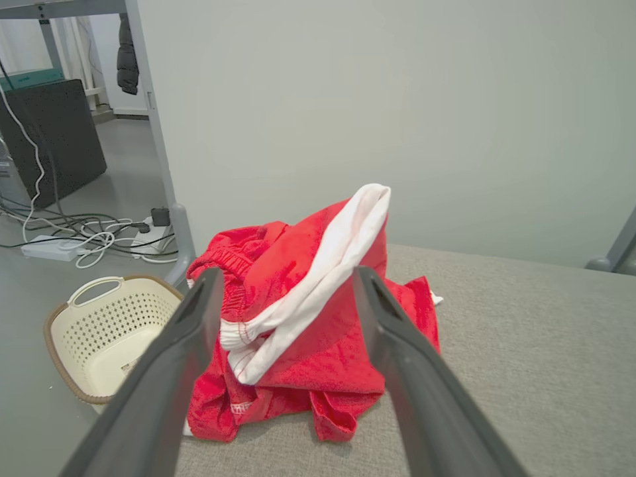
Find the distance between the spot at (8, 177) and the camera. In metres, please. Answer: 1.209 m
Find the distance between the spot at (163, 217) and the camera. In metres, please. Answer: 1.158 m
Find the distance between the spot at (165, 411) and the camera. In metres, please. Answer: 0.058 m
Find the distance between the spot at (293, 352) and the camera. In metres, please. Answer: 0.202 m
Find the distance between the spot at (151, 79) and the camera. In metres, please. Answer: 0.681 m
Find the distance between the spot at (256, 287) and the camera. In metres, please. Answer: 0.186 m
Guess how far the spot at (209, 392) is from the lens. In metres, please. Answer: 0.209 m
